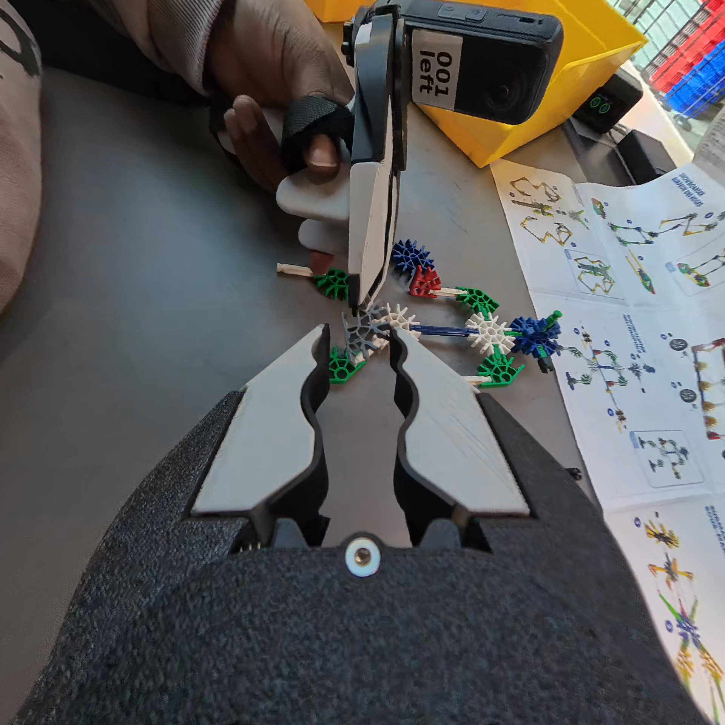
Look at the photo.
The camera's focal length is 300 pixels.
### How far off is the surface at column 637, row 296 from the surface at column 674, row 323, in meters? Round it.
Roughly 0.05m.

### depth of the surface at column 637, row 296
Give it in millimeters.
Around 339mm.

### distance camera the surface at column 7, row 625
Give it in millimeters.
It's about 113mm away.

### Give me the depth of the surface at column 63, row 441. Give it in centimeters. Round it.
It's 14cm away.

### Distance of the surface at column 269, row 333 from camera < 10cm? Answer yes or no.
No.

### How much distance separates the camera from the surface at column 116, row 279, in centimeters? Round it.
17cm from the camera.

